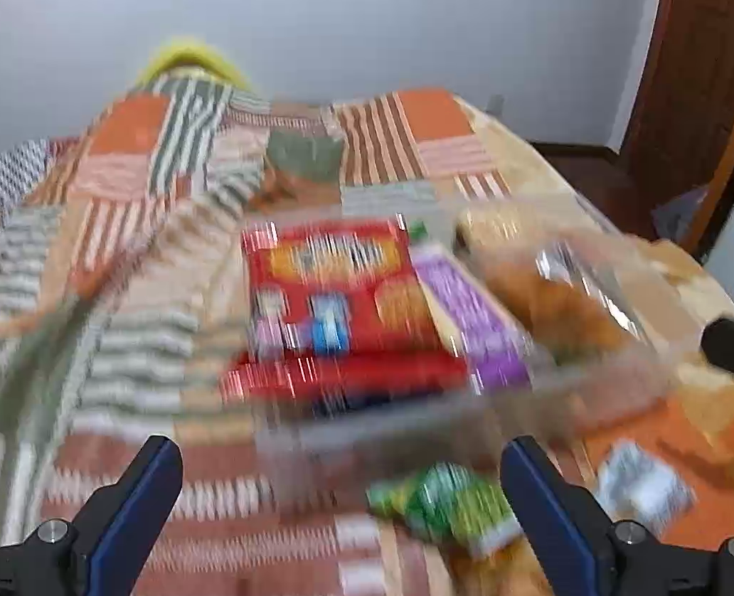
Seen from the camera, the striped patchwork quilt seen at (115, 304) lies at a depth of 316 millimeters.
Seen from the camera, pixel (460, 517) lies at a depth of 160 millimeters.
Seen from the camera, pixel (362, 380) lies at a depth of 160 millimeters.
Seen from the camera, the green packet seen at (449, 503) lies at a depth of 173 millimeters.
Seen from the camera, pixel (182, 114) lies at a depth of 638 millimeters.
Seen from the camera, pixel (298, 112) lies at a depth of 748 millimeters.
